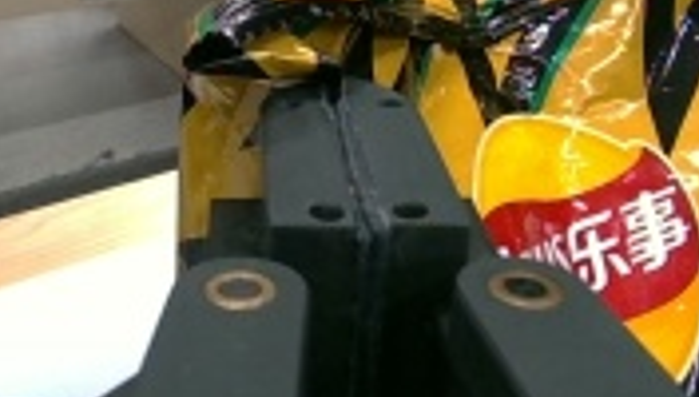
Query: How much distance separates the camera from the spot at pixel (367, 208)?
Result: Depth: 9 cm.
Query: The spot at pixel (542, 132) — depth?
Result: Somewhere near 17 cm.
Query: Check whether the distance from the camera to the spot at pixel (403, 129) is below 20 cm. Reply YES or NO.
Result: YES.
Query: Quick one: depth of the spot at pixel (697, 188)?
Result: That's 19 cm.
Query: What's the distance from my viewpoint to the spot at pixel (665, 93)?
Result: Roughly 18 cm from the viewpoint.
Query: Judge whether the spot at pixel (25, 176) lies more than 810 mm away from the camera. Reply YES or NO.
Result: YES.
